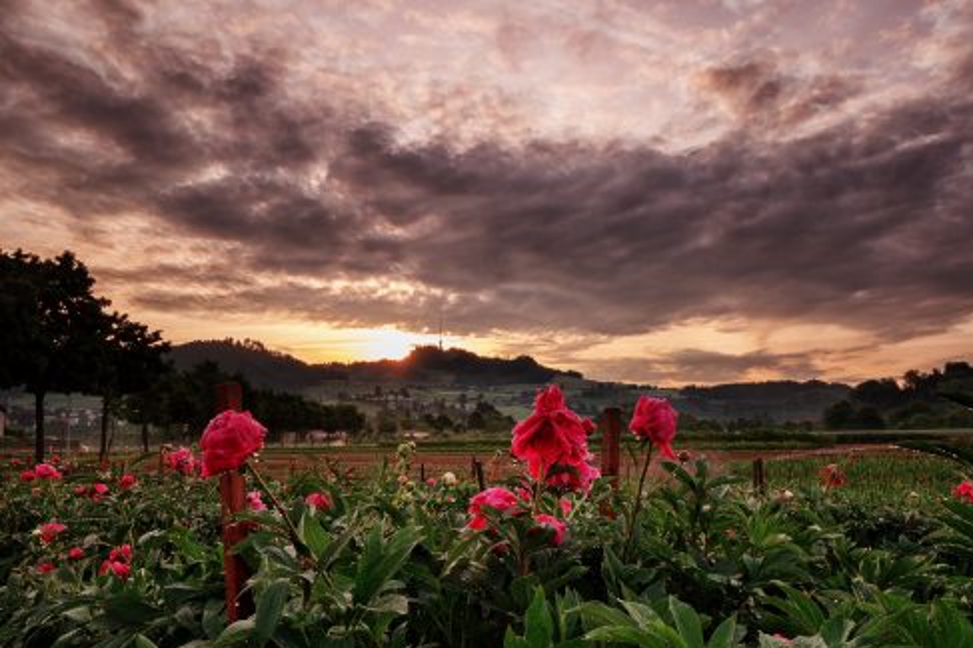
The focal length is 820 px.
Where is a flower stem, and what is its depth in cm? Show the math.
Position in the image: (638, 499)
Opposite edges: (626, 557), (650, 443)
Span in the image = √((650 - 626)² + (557 - 443)²) = 116 px
Real span ≈ 26.3 cm
Distance from the camera = focal length · real span / span in the image = 820 · 26.3 / 116 = 185.9 cm
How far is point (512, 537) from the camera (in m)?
1.609
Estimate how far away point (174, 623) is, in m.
1.590
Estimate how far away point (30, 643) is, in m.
1.950
